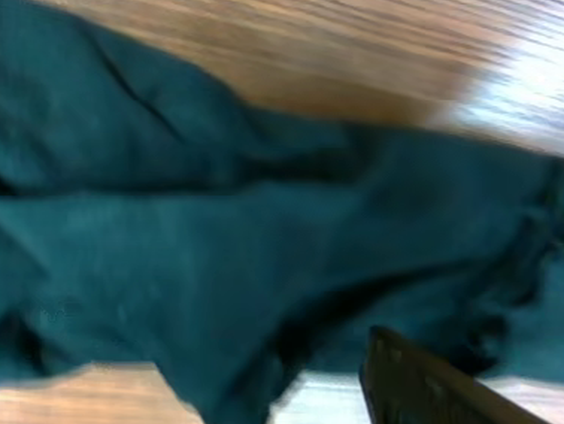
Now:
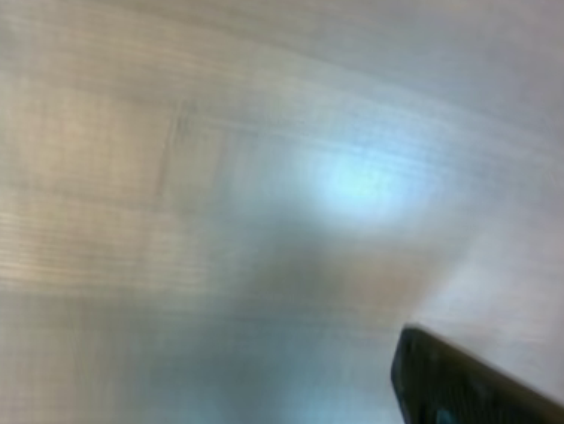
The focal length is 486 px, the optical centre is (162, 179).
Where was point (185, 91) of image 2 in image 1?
out of view
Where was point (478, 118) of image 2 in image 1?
out of view
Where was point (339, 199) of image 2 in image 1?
out of view
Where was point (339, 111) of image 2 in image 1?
out of view
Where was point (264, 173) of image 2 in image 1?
out of view
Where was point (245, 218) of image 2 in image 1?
out of view
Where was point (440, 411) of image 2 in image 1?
on the gripper
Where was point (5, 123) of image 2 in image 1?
out of view
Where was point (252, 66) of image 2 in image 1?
out of view
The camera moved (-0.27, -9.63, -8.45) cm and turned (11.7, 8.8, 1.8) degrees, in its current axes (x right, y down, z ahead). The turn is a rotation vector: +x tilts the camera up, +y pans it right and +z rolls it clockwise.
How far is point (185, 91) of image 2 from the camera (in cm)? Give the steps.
Same point in image 1: out of view, so can't triangulate
Depth ≈ 25.2 cm
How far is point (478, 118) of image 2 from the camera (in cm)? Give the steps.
Same point in image 1: out of view, so can't triangulate
Depth ≈ 32.1 cm
